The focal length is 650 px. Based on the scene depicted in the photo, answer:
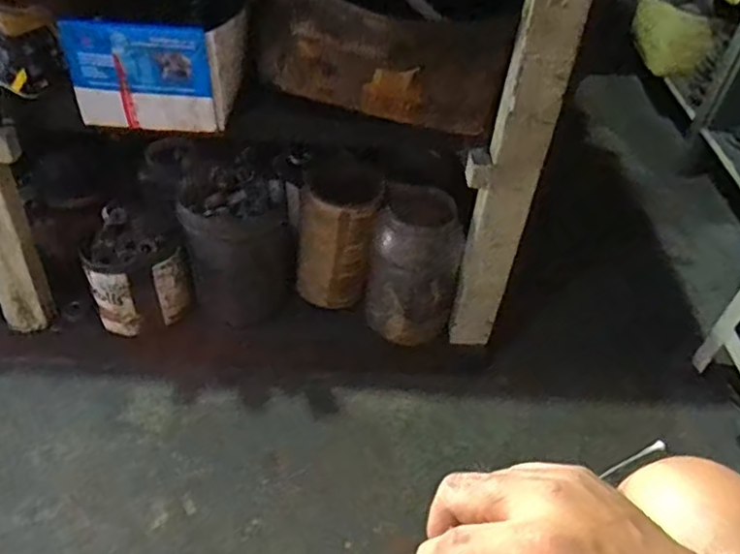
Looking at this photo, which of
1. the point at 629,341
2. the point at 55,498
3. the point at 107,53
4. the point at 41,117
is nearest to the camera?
the point at 107,53

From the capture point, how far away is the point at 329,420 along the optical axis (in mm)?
1066

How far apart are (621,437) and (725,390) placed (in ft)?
0.808

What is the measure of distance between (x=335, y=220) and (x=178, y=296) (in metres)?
0.297

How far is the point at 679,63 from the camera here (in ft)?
5.811

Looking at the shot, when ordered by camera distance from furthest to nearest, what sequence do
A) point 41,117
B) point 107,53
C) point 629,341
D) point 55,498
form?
point 629,341, point 41,117, point 55,498, point 107,53

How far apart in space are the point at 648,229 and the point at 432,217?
785 mm

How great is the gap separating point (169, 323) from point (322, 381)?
0.281 meters

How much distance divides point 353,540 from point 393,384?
303mm

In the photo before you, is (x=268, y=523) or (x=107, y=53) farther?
(x=268, y=523)

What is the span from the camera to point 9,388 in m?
1.091

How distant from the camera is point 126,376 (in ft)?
3.682

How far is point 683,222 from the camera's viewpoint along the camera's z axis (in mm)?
1580

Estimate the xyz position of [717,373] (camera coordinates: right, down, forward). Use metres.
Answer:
(0.641, 0.178, 1.192)

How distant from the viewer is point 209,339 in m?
1.119

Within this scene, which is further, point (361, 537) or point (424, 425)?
point (424, 425)

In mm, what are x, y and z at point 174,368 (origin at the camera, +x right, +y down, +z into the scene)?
(-340, 159, 1121)

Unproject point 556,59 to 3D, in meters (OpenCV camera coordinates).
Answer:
(0.223, -0.260, 0.773)

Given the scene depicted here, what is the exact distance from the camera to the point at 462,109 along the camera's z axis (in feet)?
2.790

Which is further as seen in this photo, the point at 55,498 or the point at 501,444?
the point at 501,444

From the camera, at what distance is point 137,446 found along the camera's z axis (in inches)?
39.96

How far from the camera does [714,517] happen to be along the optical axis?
1.368ft

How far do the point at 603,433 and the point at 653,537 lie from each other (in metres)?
0.839
